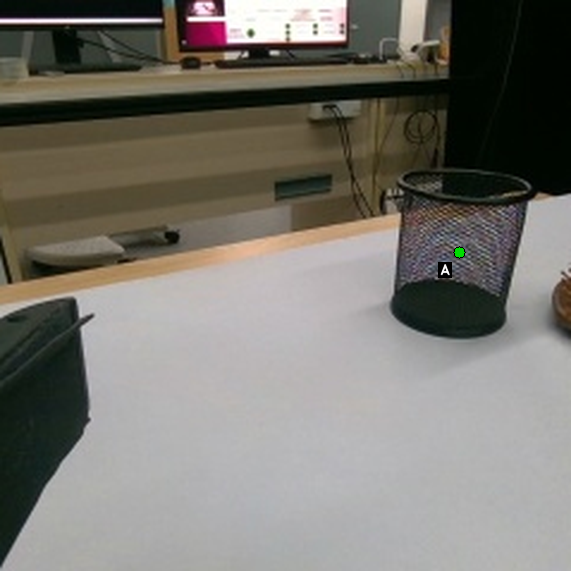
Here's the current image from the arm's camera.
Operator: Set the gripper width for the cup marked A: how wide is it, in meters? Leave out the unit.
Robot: 0.078
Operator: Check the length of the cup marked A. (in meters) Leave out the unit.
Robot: 0.126
